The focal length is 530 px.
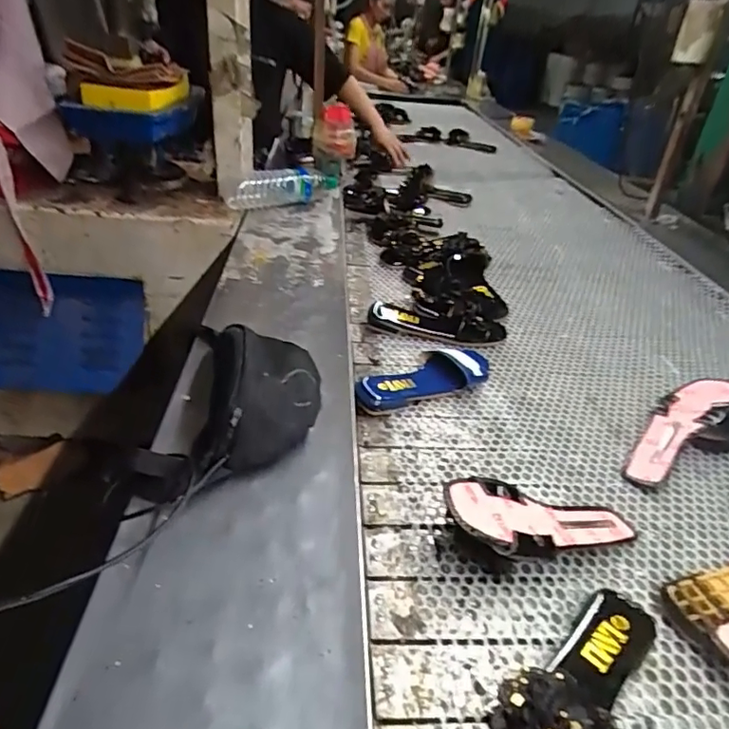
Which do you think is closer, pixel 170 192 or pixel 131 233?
pixel 131 233

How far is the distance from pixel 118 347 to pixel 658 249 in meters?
1.481

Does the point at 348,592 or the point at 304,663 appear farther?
the point at 348,592

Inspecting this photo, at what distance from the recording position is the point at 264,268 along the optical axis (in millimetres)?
1117

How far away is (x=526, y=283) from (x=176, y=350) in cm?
90.3

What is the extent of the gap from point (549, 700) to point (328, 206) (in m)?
1.358

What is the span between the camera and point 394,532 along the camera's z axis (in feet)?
1.969

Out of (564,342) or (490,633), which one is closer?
(490,633)

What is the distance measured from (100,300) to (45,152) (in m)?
0.379

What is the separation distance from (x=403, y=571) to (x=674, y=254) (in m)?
1.276

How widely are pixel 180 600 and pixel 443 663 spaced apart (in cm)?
24.5

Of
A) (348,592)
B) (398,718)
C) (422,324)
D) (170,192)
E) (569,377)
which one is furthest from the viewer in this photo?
(170,192)

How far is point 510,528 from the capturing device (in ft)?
1.782

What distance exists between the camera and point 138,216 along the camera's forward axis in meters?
1.299

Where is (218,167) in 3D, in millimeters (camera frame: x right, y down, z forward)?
(-404, -547, 1476)

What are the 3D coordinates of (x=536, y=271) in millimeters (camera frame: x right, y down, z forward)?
(409, -220, 1263)

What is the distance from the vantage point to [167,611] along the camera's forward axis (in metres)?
0.474

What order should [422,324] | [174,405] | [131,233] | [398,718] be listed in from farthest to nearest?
[131,233] > [422,324] > [174,405] > [398,718]

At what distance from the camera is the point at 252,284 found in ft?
3.489

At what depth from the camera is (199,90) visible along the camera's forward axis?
161.0cm

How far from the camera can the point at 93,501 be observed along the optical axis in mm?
1467

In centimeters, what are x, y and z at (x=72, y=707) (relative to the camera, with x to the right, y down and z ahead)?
(-22.2, 26.1, 40.4)

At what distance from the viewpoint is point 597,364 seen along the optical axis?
36.99 inches
